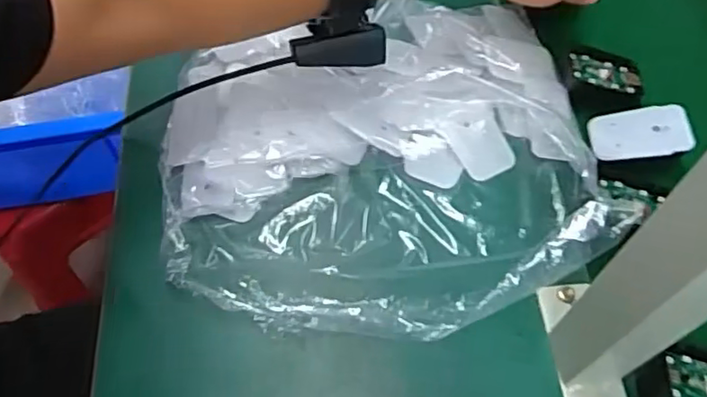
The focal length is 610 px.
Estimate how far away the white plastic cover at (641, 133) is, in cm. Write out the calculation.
Opposite edges: (589, 143), (691, 127)
Real size ≈ 8.0 cm
Apparent size = sqrt((691 - 589)^2 + (143 - 127)^2) = 103 px
Depth = focal length * real size / apparent size = 610 * 8.0 / 103 = 47.4 cm
